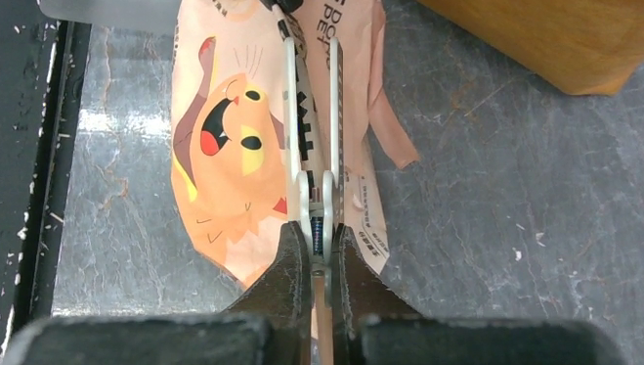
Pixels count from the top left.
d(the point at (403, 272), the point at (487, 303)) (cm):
7.3
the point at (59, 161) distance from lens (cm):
31.7
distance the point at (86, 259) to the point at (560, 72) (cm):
36.5
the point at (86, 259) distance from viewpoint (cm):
30.5
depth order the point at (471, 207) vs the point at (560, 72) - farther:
point at (471, 207)
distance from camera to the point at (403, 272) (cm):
32.7
